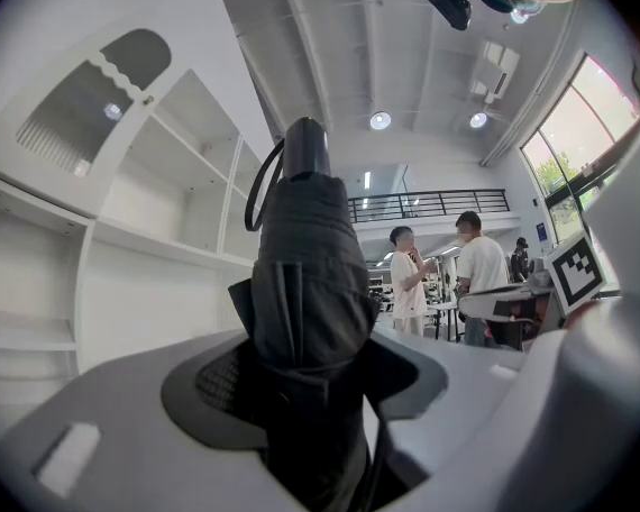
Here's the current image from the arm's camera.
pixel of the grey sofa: not in frame
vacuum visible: no
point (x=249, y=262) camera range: 746 mm
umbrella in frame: yes
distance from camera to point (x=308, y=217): 86 mm
